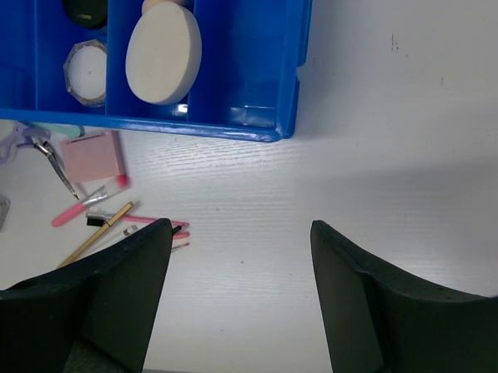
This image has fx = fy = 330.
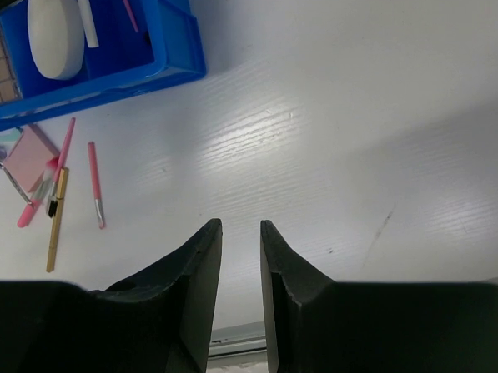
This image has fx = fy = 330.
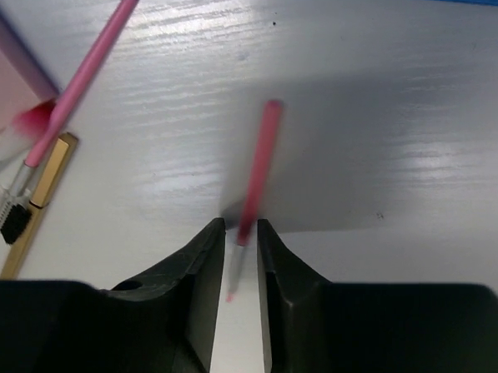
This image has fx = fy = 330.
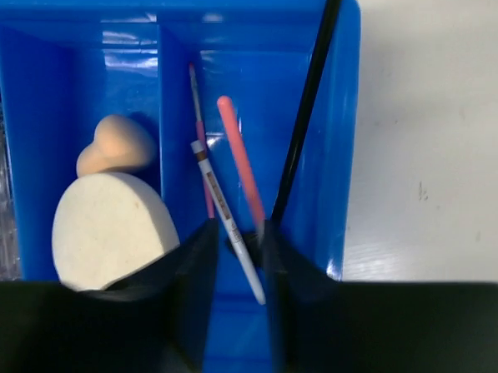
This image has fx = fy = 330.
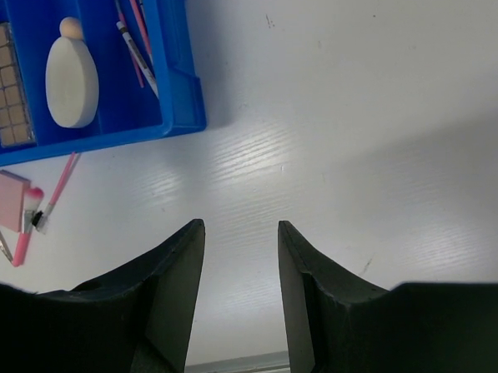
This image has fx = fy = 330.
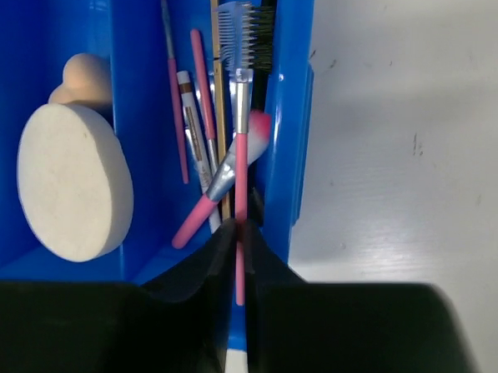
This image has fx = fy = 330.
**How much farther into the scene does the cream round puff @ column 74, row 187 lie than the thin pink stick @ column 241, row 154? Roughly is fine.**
31mm

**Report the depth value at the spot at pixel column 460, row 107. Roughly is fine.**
193mm

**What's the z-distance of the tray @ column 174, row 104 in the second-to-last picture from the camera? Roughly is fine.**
286mm

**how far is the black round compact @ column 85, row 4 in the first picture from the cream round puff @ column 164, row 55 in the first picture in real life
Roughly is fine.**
128mm

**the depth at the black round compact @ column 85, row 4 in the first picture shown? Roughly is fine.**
326mm

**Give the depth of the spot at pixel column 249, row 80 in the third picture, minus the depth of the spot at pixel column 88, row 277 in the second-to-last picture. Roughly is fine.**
-314mm

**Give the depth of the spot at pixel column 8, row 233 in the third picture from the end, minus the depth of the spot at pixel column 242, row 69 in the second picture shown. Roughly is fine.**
-103mm

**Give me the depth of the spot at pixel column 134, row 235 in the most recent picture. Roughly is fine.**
190mm

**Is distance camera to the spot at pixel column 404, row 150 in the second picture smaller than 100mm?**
no

